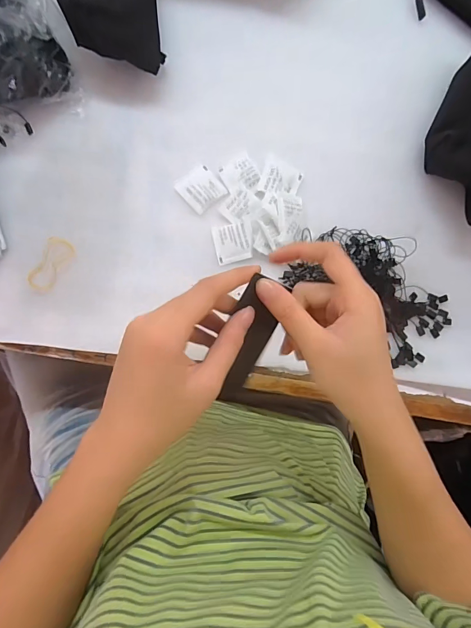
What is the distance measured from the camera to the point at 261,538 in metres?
0.289

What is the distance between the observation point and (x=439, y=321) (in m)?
0.408

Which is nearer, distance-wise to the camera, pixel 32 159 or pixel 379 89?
pixel 32 159

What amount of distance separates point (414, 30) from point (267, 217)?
0.946 feet

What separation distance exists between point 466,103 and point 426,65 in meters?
0.070

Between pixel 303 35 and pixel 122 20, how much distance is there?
0.197 meters

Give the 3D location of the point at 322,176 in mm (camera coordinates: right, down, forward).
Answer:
(95, -151, 411)

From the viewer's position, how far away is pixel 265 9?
1.346 ft

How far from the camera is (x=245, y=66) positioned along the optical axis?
1.326ft

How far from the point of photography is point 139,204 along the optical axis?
37.9cm

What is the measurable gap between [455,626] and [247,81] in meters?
0.503

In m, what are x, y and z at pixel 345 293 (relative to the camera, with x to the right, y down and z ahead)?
(0.072, -0.013, 0.245)

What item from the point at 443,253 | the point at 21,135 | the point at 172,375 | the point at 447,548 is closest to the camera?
the point at 172,375

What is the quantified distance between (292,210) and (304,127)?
0.329ft

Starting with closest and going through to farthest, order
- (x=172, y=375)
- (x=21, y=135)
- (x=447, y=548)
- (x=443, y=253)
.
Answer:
(x=172, y=375) < (x=447, y=548) < (x=21, y=135) < (x=443, y=253)

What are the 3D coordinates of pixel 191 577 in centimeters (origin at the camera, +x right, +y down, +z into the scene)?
(-2.9, 17.7, 25.2)

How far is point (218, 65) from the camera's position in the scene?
1.314 ft

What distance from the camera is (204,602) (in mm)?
231

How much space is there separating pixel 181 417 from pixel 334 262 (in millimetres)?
141

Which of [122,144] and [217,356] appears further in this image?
[122,144]

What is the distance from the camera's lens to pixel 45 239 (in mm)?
367

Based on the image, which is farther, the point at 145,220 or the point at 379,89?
the point at 379,89

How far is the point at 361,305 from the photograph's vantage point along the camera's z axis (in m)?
0.238
